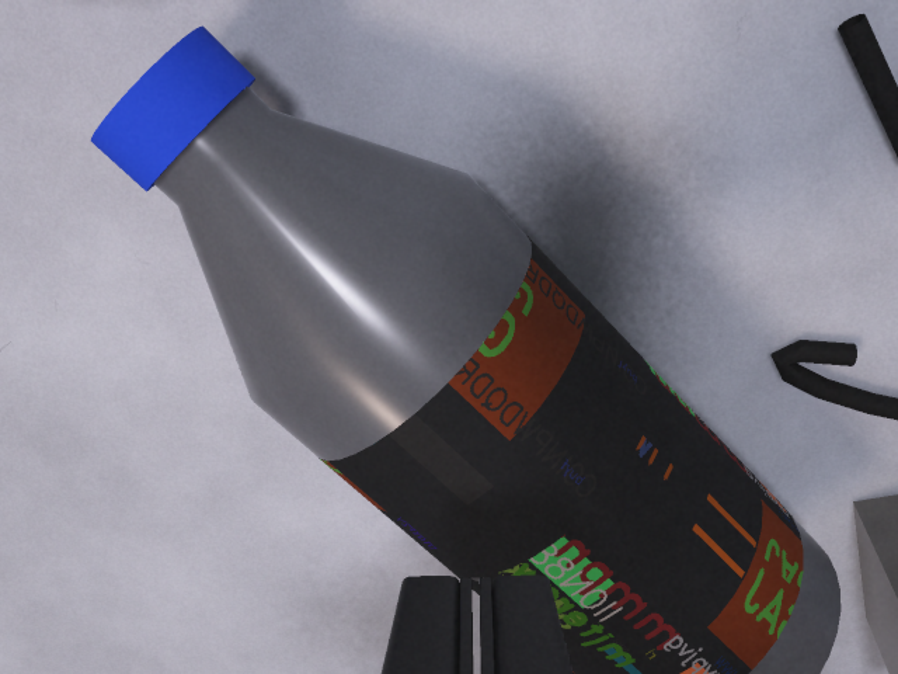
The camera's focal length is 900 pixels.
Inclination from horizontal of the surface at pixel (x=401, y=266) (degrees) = 49
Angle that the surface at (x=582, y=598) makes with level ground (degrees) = 1
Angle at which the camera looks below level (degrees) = 60
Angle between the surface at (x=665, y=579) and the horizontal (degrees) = 24
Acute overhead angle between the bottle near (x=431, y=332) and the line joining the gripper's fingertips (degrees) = 48
